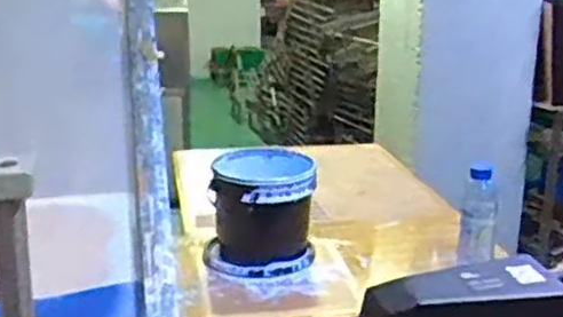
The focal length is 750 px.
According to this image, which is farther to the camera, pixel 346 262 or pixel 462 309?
pixel 346 262

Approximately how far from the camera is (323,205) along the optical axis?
1.86 m

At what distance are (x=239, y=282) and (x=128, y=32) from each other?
49.2cm

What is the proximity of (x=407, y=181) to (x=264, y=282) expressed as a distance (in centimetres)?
68.9

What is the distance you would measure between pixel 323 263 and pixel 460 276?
1197 mm

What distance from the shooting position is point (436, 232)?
5.224 feet

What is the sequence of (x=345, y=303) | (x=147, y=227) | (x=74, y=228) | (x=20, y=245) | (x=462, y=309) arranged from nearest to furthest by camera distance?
(x=462, y=309), (x=20, y=245), (x=147, y=227), (x=345, y=303), (x=74, y=228)

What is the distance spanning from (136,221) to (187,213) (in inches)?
25.73

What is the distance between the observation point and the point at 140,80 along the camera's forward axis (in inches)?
49.94

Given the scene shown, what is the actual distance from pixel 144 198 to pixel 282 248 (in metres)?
0.39

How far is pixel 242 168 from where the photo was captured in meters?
1.44

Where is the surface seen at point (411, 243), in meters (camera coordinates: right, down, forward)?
(0.281, 0.183, 1.607)

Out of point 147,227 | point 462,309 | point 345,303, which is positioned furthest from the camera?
point 345,303

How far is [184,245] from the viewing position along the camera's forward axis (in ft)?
5.12

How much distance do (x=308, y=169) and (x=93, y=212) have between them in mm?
594

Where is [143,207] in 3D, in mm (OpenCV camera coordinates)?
(-208, 75, 1155)

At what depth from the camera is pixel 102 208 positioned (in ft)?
5.89

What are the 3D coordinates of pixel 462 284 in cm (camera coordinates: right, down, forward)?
(6.1, 4.3, 25.0)

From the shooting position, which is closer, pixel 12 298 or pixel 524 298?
pixel 524 298

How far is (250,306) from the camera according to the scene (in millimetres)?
1302

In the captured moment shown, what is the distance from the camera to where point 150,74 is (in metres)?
1.28

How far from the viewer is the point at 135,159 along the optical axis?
1.21 meters
